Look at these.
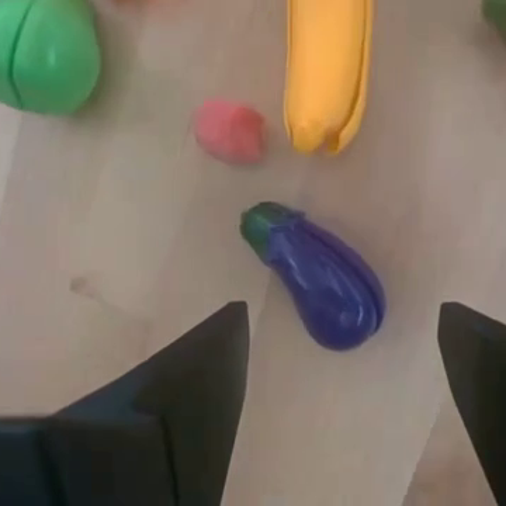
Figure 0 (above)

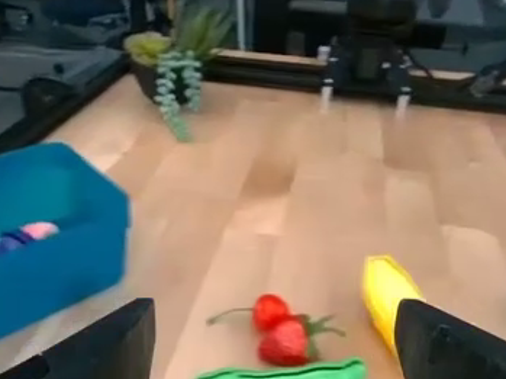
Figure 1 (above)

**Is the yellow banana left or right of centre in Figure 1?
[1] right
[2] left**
1

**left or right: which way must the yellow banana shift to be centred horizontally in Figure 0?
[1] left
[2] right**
1

